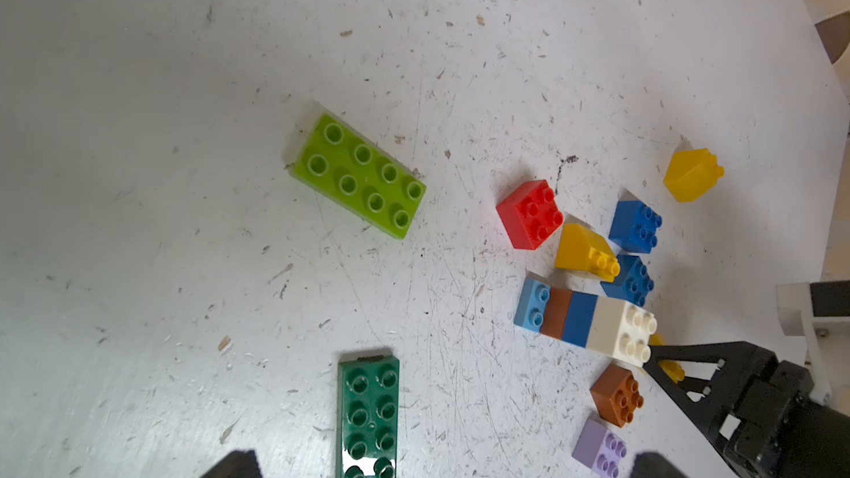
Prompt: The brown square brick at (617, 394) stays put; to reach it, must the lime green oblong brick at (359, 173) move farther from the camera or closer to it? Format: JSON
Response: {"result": "farther"}

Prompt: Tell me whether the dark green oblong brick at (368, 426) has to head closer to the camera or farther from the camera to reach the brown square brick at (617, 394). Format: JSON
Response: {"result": "farther"}

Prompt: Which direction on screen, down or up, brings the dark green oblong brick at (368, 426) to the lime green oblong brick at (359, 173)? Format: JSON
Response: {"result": "up"}

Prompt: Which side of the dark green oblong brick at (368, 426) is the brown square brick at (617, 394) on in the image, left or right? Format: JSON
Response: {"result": "right"}

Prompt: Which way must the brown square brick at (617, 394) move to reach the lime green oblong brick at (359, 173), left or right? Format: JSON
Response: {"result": "left"}

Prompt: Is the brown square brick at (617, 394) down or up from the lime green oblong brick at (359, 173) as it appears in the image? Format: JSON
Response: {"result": "down"}

